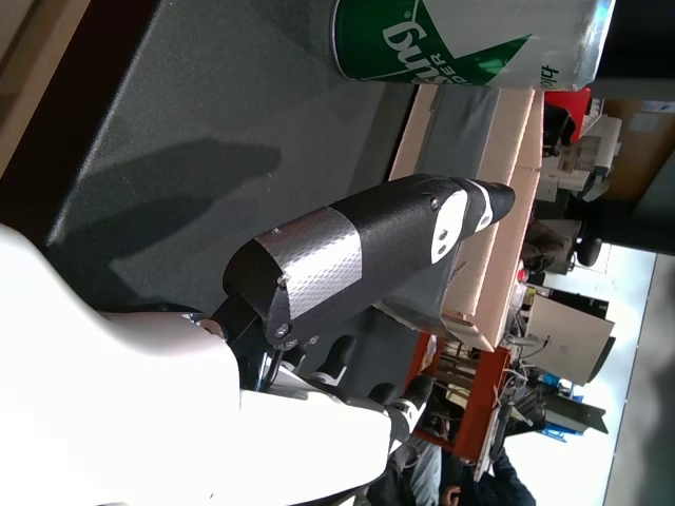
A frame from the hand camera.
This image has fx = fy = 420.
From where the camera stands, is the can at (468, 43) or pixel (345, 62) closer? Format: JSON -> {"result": "can at (468, 43)"}
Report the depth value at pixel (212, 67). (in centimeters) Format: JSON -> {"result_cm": 15.9}
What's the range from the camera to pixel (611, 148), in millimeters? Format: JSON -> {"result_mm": 3557}
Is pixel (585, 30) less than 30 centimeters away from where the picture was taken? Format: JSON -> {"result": true}
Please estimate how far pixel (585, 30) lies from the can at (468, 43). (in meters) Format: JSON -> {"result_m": 0.048}
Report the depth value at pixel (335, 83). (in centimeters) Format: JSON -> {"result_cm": 23.8}
